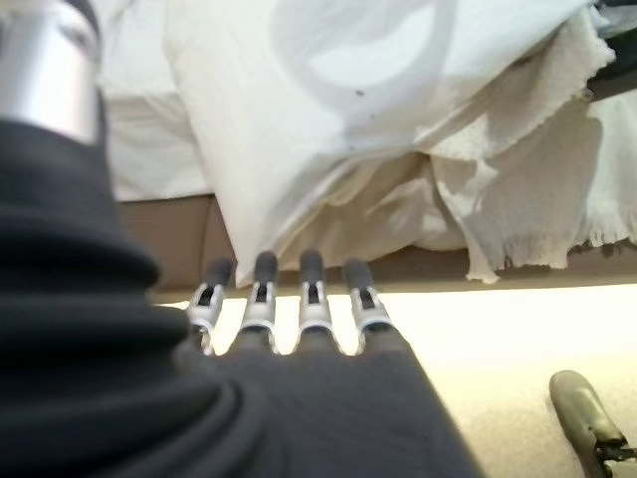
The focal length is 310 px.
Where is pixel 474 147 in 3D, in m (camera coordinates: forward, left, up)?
(0.331, -0.180, 0.073)

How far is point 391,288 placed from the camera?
44.9cm

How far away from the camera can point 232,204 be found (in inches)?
13.46

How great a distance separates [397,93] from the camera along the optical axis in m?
0.294

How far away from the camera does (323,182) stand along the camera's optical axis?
0.305 metres

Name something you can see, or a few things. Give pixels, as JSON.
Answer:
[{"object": "blanket", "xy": [527, 189]}]

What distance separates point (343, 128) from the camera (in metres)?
0.298

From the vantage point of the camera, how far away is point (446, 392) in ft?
1.751

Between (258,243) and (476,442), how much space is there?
477 mm

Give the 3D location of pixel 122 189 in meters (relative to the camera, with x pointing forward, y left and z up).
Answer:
(0.557, 0.307, 0.050)

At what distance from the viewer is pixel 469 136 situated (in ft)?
1.084

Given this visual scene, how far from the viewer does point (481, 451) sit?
1.605ft
